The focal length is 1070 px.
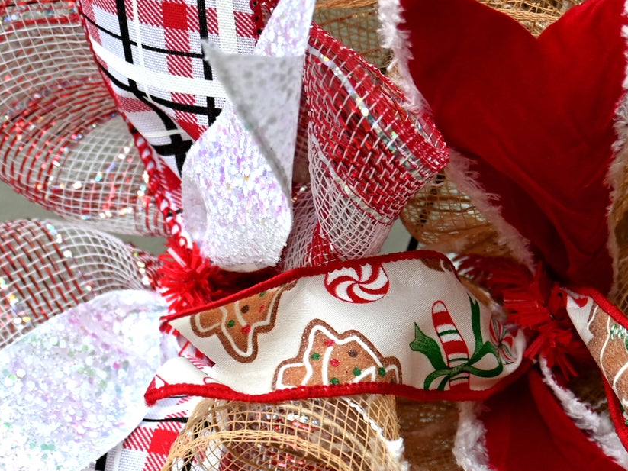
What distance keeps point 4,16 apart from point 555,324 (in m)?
0.26

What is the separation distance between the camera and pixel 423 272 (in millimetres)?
394

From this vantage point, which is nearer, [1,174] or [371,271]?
[371,271]

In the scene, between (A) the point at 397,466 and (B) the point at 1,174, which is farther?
(B) the point at 1,174

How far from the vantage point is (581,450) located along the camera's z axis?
407mm

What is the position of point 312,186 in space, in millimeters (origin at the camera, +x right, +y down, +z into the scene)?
(0, -17, 370)

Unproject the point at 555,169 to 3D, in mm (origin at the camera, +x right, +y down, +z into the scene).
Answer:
(83, -23, 366)

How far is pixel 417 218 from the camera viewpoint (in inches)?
17.1

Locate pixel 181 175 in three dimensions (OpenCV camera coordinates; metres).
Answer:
(-0.05, -0.02, 0.40)

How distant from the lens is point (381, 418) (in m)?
0.38

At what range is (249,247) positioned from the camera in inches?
14.5

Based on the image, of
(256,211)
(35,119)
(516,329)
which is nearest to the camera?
(256,211)

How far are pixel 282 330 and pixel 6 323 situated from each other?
17 cm

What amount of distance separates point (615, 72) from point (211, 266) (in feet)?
0.53

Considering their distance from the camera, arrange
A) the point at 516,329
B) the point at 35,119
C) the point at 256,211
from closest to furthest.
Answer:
the point at 256,211 < the point at 516,329 < the point at 35,119

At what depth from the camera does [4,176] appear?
1.67ft

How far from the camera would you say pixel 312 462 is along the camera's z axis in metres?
0.39

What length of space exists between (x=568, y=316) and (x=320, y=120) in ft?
0.43

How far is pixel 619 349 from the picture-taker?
361 mm

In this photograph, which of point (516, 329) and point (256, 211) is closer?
point (256, 211)

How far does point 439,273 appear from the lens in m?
0.40

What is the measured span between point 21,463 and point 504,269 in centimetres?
20

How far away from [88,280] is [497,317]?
0.20m
